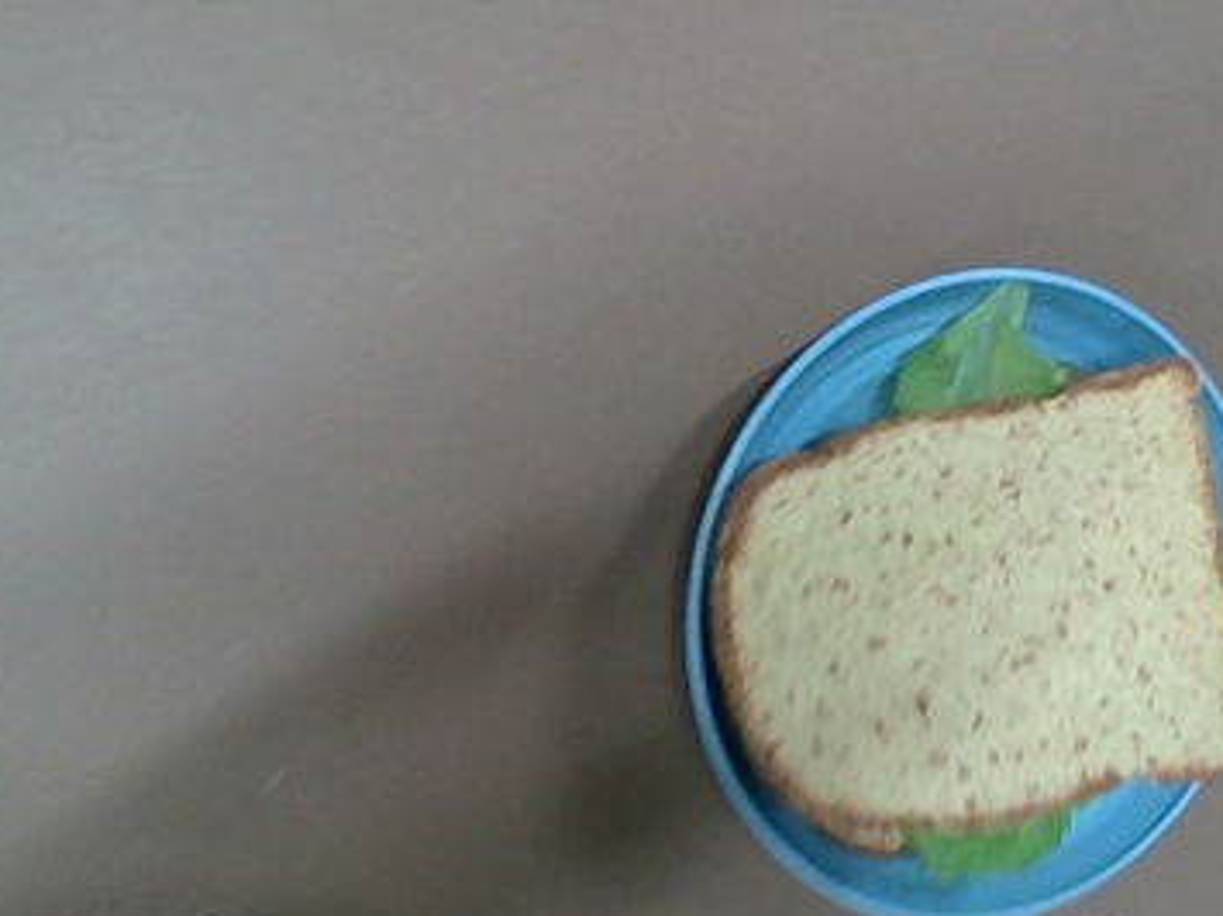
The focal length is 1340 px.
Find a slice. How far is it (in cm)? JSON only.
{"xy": [973, 611], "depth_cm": 35.9}
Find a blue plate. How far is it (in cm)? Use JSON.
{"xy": [835, 387], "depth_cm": 39.5}
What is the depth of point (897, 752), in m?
0.350
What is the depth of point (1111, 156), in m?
0.434
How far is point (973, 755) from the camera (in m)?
0.353
